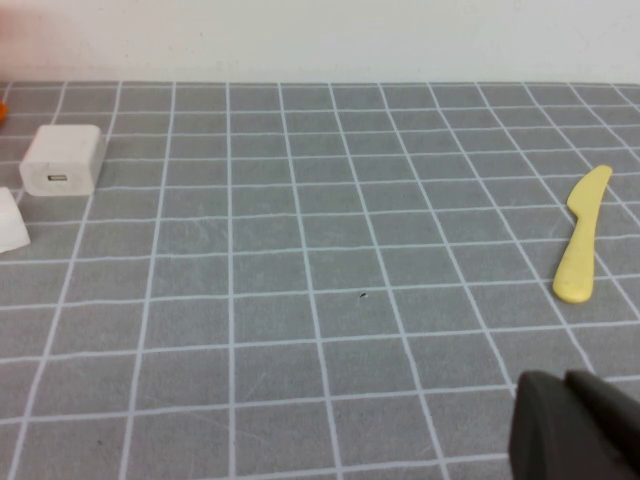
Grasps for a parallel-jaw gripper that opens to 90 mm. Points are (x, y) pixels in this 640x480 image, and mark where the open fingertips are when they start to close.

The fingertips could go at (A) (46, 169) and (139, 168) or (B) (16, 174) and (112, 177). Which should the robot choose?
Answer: B

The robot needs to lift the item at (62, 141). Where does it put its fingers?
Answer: [[8, 165], [129, 165]]

